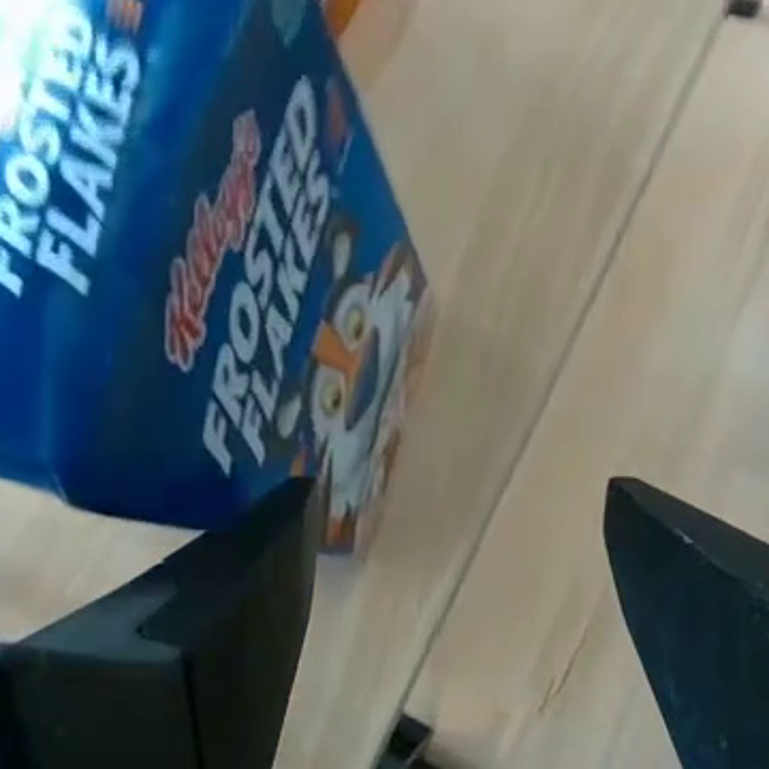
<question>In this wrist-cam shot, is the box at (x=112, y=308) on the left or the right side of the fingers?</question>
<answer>Left.</answer>
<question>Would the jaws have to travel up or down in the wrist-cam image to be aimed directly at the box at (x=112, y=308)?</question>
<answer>Up.</answer>
